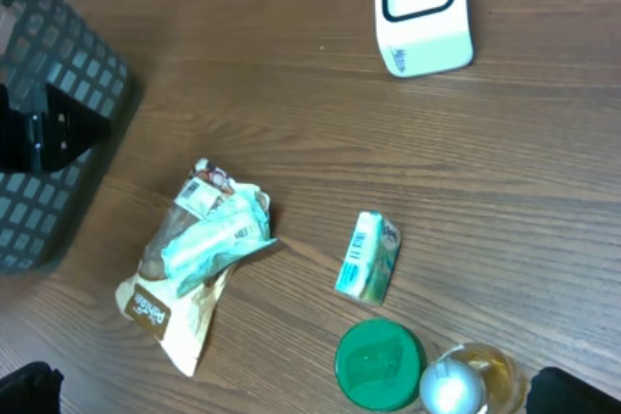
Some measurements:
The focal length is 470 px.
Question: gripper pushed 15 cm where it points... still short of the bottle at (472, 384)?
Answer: No.

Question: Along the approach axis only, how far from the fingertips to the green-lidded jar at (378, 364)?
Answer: 19.0 cm.

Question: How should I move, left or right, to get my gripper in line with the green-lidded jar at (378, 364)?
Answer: Right.

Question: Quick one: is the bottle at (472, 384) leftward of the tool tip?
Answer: No.

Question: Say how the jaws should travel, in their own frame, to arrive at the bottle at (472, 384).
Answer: 8.3 cm right, 10.3 cm down, 10.7 cm forward.

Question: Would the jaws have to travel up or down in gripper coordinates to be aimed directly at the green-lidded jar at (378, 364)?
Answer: Down.

